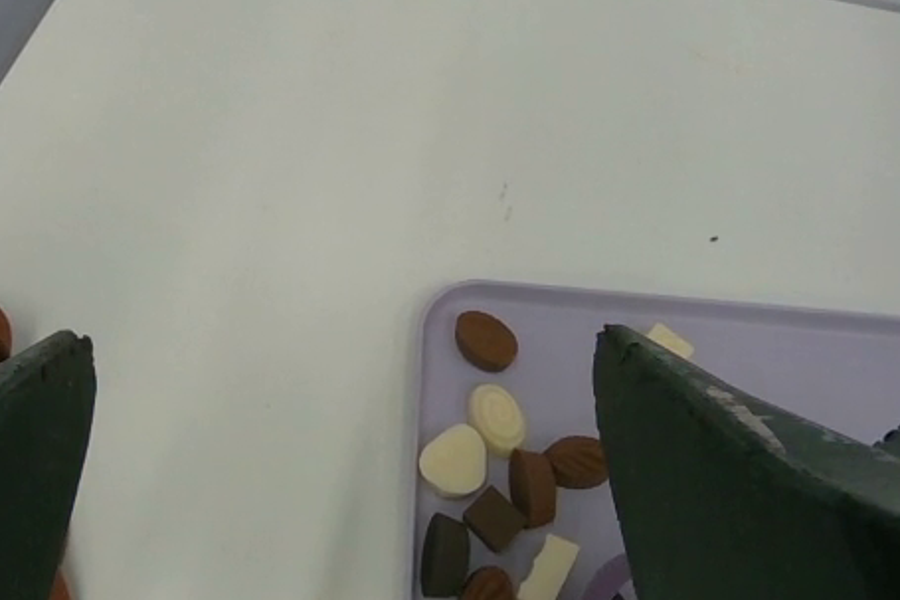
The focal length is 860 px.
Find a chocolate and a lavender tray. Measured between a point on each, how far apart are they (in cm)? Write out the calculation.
Chocolate: at (489, 345), depth ≈ 44.2 cm
Lavender tray: at (849, 369), depth ≈ 45.9 cm
Difference across the image ≈ 19.8 cm
Depth difference = 45.9 - 44.2 = 1.7 cm
Distance = √(difference across the image² + depth difference²) = √(19.8² + 1.7²) = 19.9 cm
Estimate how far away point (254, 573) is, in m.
0.391
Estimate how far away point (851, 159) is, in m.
0.542
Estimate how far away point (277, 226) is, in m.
0.495
